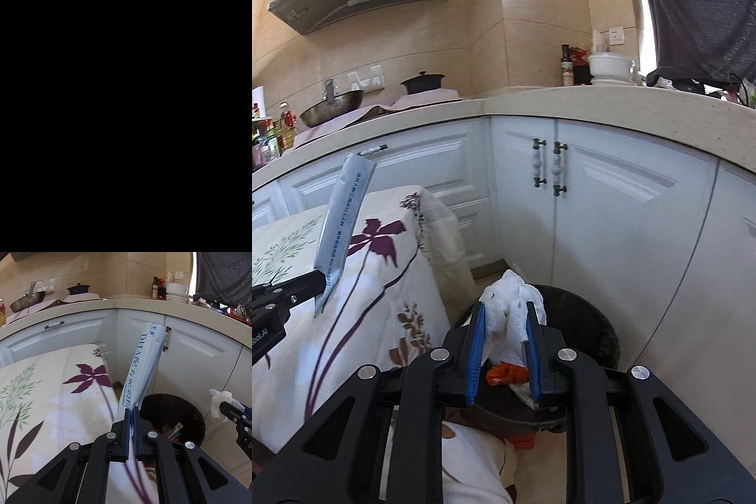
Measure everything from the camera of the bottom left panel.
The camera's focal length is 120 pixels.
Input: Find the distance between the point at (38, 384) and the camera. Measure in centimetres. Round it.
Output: 24 cm
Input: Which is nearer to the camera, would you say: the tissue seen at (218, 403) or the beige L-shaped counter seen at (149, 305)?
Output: The tissue
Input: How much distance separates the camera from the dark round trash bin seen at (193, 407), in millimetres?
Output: 404 mm
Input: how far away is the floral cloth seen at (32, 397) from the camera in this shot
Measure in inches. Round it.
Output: 8 in
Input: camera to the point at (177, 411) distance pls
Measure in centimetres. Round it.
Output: 46 cm
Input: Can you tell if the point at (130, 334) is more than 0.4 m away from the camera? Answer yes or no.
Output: Yes
